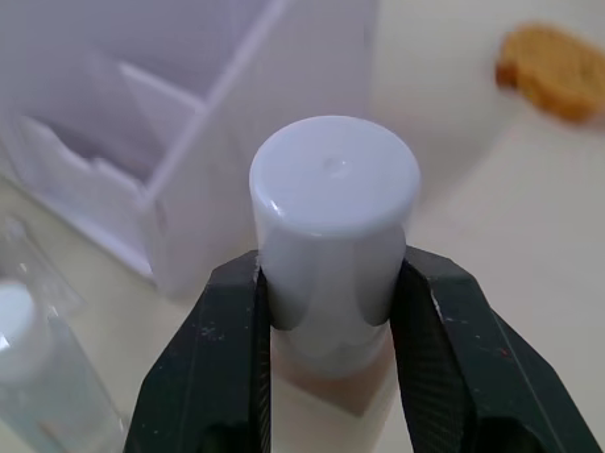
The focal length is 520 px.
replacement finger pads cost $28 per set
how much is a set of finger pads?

A set of finger pads costs $28.

Work out how far the spot seen at (331, 242) is from the point at (492, 136). Report lengths in cm.

That's roughly 31.1 centimeters.

i need the depth for the point at (363, 219)
Report lengths in cm.

It's about 7.3 centimeters away.

Let me know the depth of the point at (390, 281). Report lengths in cm.

I'd say 8.5 centimeters.

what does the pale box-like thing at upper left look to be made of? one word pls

Plastic

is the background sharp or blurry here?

The background is blurry, while the gripped object is clearer.

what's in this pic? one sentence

A dark two-fingered gripper is holding a small object with a glossy white rounded top over a pale surface, with a white compartmented box, a clear bottle with a white cap and a brown bread-like piece around it.

What's the range from the camera to the point at (108, 178)? Report lengths in cm.

22.6 centimeters from the camera.

